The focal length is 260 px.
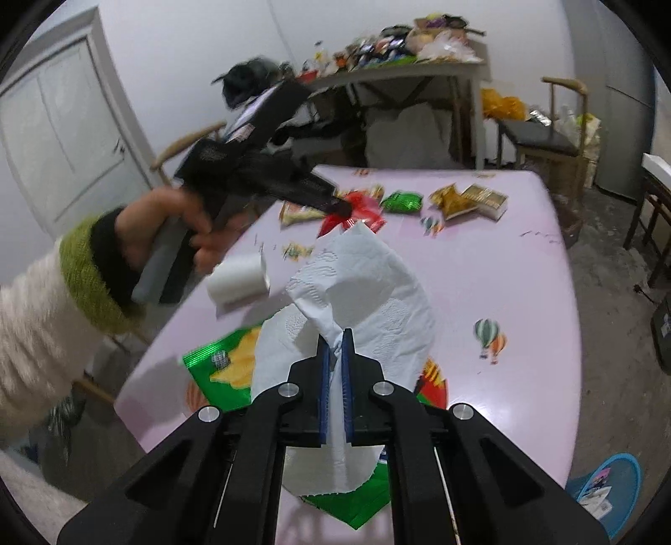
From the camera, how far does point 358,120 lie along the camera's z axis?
4.428 ft

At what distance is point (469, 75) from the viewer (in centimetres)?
60.4

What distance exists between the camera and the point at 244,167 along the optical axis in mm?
170

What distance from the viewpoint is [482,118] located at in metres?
0.712

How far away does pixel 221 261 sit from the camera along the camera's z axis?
0.210 m

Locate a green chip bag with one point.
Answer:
[222, 369]

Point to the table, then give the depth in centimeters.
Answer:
(503,273), 29.9 centimeters

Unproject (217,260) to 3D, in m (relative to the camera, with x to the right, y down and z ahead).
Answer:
(-0.099, -0.013, 0.206)

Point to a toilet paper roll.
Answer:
(239, 279)

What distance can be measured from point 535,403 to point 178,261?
35.4cm

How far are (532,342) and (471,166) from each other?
62.54 inches

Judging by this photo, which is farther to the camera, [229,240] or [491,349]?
[491,349]

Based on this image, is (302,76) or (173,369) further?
(302,76)

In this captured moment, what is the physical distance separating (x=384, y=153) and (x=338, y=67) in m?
0.622

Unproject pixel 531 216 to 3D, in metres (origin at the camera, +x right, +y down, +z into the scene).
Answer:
(0.362, -0.109, 0.361)

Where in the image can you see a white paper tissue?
[369,289]

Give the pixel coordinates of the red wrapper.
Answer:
[365,210]

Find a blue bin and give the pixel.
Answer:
(608, 491)

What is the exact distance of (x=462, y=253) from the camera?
34.6 cm

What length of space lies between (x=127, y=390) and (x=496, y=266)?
620 mm

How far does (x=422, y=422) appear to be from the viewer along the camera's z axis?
63 mm

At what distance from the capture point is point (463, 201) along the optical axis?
0.387 meters

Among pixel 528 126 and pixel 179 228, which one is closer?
pixel 179 228
